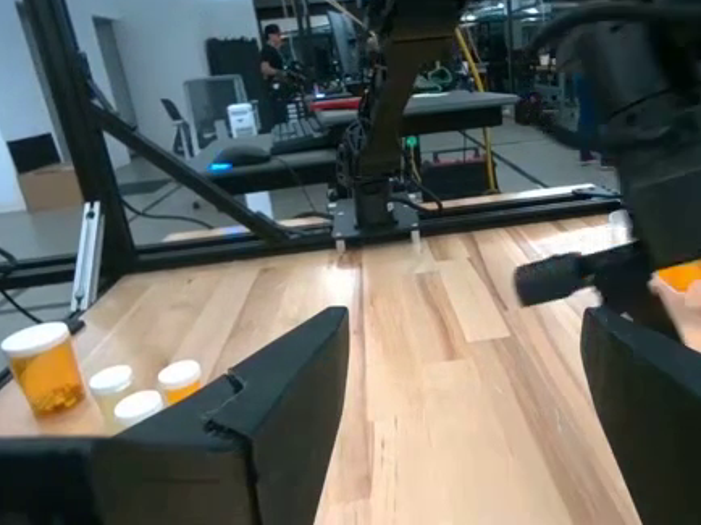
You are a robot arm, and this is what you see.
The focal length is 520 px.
**Need to align with the white round cap at pixel (44, 336): what's my horizontal and vertical correction, in centimeters? Roughly is fine.**
Left: 32 centimetres, down: 17 centimetres

**In the direction the fingers point, how far is the white round cap at pixel (44, 336) ahead of the jaws, in centimeters? Roughly is fine.**
26 centimetres

